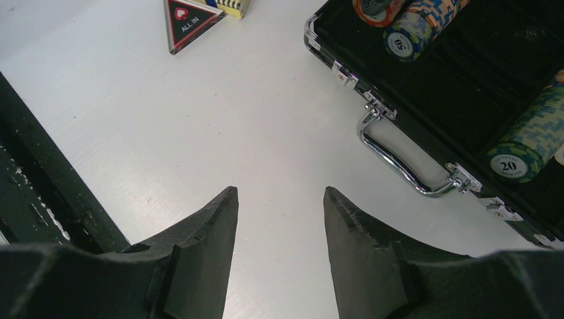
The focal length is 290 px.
Is the gripper currently to the right of the case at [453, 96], so that it must move left?
A: Yes B: No
B
Left of the end effector or right of it, where's the silver handle at [461, 182]?
A: left B: right
B
The silver handle at [461, 182] is how far from the camera?
A: 16.7 cm B: 11.4 cm C: 24.6 cm D: 36.1 cm
C
